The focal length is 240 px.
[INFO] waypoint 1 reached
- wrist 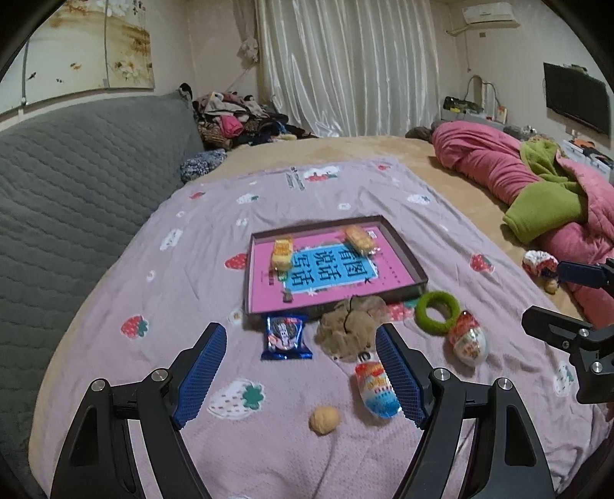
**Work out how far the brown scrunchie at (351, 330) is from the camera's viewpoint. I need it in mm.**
Approximately 297mm

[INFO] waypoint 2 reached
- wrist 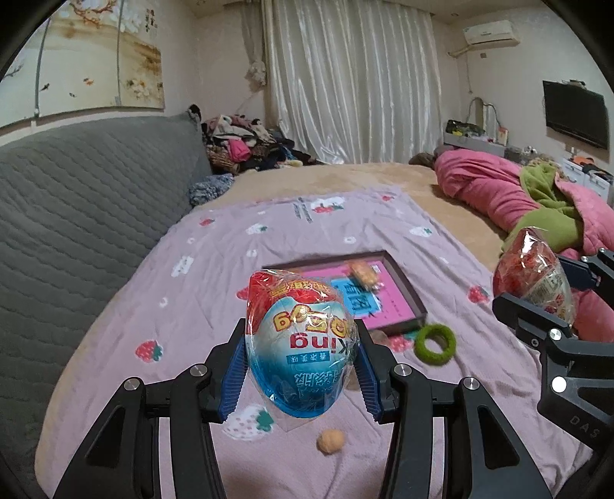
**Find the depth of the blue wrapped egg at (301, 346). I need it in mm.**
Approximately 88mm

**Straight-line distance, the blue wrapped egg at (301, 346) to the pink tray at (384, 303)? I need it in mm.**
Approximately 405mm

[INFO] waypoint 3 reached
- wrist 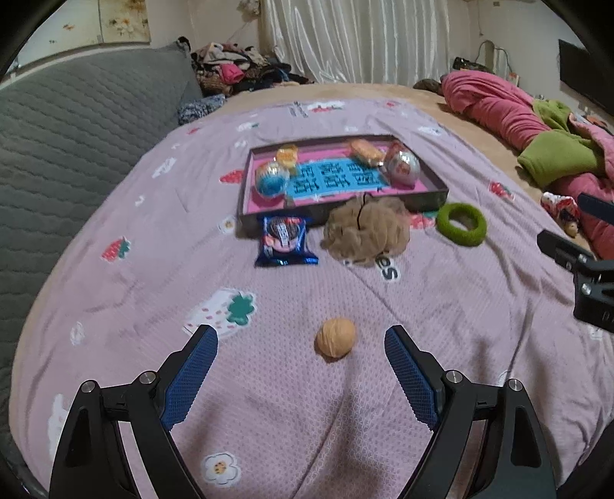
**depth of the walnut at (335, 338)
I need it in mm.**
Approximately 183mm

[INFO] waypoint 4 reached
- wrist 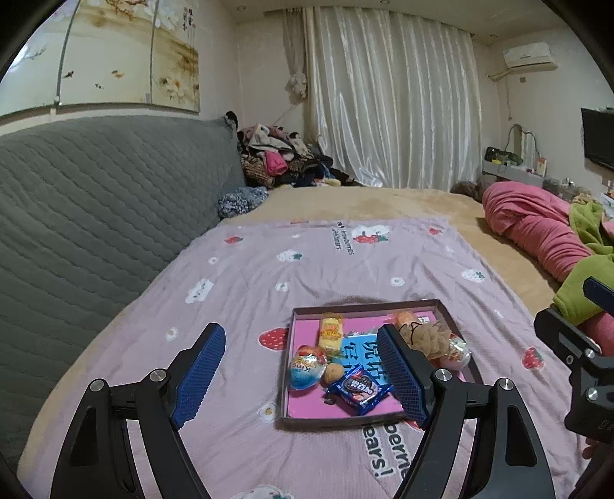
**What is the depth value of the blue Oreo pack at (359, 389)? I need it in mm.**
Approximately 294mm

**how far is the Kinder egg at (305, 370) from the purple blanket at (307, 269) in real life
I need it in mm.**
Approximately 331mm

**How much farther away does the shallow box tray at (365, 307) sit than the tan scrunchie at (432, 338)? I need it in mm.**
Approximately 159mm

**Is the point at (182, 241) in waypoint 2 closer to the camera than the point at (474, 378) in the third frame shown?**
No

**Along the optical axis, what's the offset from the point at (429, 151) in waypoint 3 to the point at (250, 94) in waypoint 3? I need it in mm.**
Approximately 818mm

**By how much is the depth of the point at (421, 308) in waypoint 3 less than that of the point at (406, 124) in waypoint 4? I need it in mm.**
1935mm

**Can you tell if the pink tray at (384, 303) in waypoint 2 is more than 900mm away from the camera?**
No

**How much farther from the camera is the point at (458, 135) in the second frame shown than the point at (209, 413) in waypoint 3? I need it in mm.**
2029mm

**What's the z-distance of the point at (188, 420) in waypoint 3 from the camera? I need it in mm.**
Approximately 151mm

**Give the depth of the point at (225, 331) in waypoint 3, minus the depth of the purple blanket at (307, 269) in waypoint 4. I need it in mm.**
-404mm

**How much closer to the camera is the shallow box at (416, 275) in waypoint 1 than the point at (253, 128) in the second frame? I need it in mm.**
1472mm

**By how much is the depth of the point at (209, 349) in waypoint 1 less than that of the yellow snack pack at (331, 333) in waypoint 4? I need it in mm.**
299mm

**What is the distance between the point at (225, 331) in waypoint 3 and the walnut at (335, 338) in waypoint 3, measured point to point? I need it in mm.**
Approximately 103mm

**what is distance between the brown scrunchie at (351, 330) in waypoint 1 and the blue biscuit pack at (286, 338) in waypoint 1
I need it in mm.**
Approximately 92mm

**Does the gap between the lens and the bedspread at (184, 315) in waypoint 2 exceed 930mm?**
No

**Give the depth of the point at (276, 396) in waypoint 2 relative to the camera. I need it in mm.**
Approximately 87mm

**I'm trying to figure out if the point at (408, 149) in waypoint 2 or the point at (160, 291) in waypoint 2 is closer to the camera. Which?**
The point at (160, 291) in waypoint 2

